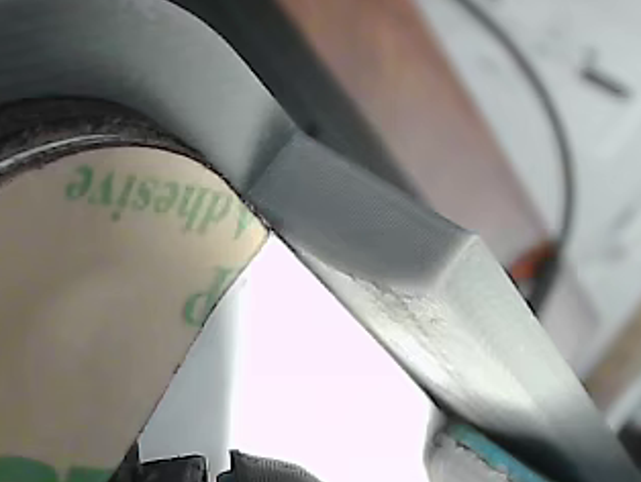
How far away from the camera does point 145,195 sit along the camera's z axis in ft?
0.351

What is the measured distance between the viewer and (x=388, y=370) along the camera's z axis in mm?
147

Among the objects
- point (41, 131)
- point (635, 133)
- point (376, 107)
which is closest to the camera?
point (41, 131)

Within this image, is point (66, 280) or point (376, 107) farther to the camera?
point (376, 107)

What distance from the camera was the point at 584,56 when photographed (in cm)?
185.8

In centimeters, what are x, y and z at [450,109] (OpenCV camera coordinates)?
(7.1, -7.2, 77.4)

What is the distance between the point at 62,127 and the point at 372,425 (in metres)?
0.060

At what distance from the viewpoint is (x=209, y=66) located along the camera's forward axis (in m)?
0.115

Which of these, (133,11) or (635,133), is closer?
(133,11)

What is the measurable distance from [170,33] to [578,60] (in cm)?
179.3

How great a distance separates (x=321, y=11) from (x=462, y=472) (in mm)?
519

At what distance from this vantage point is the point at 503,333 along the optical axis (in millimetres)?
127

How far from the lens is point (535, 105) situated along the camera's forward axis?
1.756 m

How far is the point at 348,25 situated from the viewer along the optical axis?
0.673 m

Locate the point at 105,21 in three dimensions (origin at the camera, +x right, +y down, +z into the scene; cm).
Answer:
(-1.6, -1.7, 10.6)

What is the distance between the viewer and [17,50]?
0.101m

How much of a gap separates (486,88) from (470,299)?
167.0cm

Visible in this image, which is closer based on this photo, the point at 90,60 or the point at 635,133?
the point at 90,60

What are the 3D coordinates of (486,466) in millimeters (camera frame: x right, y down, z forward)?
(17, 24, 146)

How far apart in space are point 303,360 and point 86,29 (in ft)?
0.142

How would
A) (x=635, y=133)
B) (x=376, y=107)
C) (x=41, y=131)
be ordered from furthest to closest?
(x=635, y=133) > (x=376, y=107) > (x=41, y=131)

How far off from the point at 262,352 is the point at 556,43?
70.55 inches

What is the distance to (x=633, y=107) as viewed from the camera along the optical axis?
181.1cm
